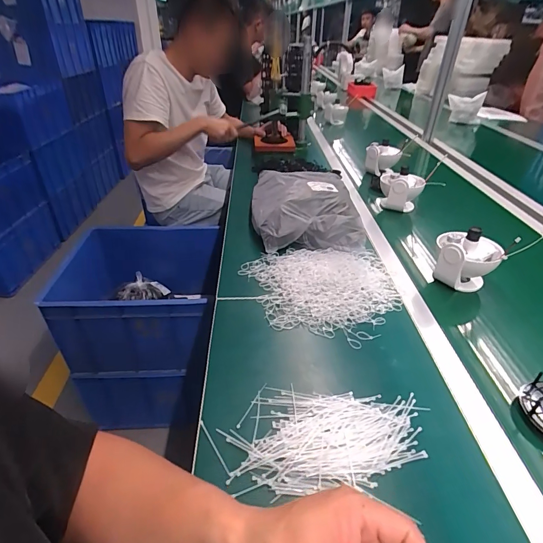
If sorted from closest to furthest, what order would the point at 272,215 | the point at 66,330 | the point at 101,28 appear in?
the point at 272,215
the point at 66,330
the point at 101,28

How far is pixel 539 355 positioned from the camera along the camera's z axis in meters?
0.632

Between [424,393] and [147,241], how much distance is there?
0.988m

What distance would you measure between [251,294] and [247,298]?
0.047ft

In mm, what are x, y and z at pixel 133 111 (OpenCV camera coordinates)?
(-400, -462, 1026)

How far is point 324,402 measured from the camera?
47.5 cm

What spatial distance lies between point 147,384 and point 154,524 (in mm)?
852

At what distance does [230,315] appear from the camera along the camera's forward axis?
619 millimetres

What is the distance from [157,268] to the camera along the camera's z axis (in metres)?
1.237

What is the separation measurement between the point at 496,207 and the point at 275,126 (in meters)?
0.775

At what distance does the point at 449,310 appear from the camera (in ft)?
2.266

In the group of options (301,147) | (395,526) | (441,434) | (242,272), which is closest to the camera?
(395,526)

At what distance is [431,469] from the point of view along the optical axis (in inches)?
16.13

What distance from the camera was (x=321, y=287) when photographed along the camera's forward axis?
2.174ft

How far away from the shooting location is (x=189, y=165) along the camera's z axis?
4.118 ft

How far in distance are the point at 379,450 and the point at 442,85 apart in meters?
1.596

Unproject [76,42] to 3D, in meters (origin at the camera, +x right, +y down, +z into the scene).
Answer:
(-0.916, -1.076, 1.666)

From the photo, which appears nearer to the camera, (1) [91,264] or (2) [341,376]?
(2) [341,376]

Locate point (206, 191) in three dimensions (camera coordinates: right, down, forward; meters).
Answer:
(-0.247, -0.306, 1.353)

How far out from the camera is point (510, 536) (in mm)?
362

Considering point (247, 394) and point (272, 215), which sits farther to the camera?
point (272, 215)

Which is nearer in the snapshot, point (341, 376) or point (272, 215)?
point (341, 376)

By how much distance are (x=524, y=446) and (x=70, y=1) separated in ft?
6.459
